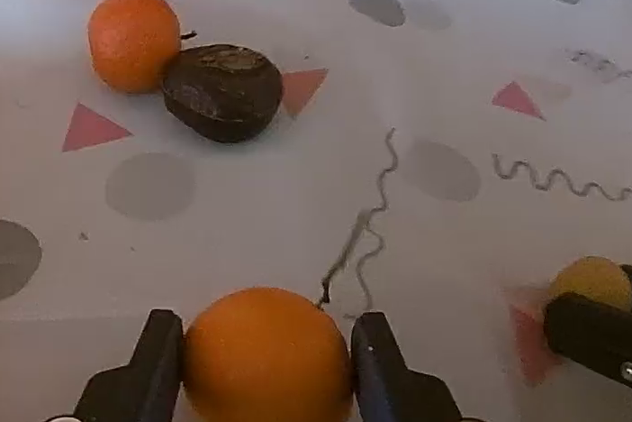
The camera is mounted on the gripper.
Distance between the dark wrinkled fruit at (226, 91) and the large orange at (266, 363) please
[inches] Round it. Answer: 4 inches
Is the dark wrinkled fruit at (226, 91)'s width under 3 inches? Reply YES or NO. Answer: YES
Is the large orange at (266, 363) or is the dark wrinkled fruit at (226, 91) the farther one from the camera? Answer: the dark wrinkled fruit
